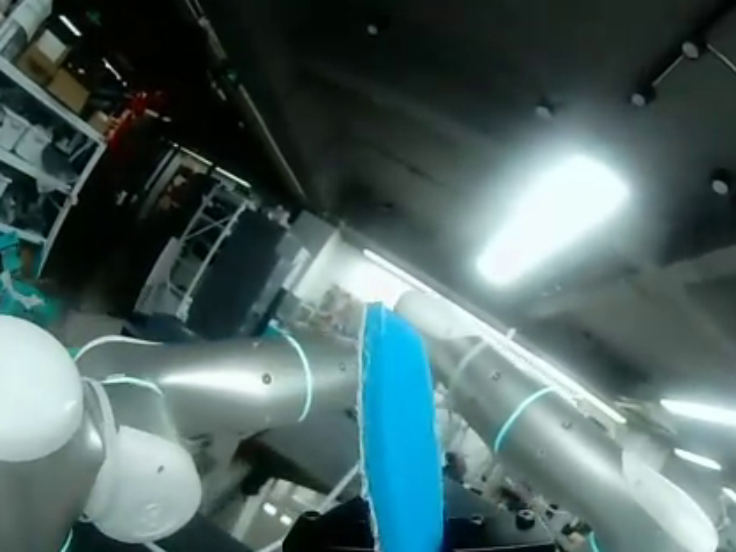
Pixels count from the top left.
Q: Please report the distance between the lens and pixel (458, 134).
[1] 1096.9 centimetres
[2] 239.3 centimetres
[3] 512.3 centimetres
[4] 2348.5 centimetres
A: 2
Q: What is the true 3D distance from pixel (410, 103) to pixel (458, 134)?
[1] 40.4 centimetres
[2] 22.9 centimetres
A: 1
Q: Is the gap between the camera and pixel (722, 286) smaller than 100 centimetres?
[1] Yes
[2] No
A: 2
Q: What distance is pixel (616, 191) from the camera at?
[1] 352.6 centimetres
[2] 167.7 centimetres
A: 2
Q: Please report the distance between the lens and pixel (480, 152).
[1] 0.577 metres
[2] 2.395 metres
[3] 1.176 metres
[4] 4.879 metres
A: 2
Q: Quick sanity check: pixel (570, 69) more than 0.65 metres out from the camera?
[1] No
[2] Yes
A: 2
